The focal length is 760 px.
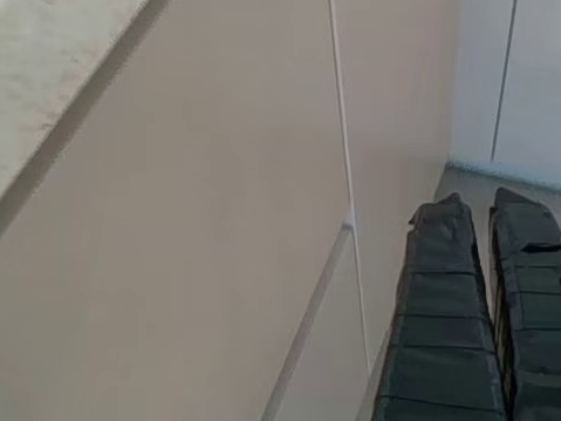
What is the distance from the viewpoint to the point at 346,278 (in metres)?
0.640

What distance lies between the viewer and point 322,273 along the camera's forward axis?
56.3 cm

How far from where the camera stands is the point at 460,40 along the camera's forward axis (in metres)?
0.863

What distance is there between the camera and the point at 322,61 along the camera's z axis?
0.454 meters

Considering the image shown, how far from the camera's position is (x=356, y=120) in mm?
555

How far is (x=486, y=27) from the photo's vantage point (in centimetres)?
84.1

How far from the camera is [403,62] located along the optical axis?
2.113ft

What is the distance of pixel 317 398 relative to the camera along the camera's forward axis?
648 millimetres
